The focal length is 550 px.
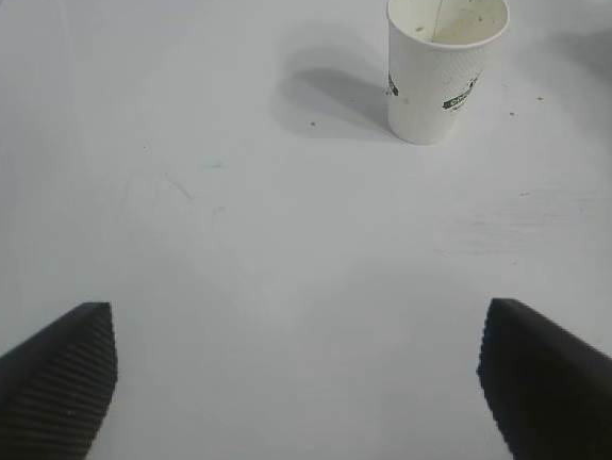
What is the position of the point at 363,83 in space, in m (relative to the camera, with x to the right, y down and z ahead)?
(0.057, -0.144, 0.537)

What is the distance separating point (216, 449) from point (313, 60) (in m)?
0.376

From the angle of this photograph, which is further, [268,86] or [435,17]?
[268,86]

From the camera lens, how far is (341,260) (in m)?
0.429

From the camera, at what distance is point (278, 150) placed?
1.605 feet

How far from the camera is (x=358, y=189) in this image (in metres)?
0.467

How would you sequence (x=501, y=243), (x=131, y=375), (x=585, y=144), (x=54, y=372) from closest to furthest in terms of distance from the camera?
(x=54, y=372)
(x=131, y=375)
(x=501, y=243)
(x=585, y=144)

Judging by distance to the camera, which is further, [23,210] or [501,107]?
[501,107]

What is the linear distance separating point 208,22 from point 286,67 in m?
0.111

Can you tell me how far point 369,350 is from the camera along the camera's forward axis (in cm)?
39.0

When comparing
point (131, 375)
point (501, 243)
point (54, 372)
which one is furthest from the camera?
point (501, 243)

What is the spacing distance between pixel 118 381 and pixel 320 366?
138 millimetres

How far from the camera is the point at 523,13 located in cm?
59.7

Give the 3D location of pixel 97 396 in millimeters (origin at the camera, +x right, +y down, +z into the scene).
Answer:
(-43, 35, 116)

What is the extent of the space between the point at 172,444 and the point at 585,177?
1.281ft

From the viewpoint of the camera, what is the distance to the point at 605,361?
0.308ft

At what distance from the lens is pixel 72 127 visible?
502 mm

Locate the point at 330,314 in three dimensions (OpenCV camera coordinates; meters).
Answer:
(0.018, 0.062, 0.404)

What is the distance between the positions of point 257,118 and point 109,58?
175 millimetres

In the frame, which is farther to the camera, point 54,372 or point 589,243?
point 589,243

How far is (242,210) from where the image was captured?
0.454 metres

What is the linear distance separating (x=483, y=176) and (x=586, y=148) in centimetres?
10.2

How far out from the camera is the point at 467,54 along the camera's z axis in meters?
0.393
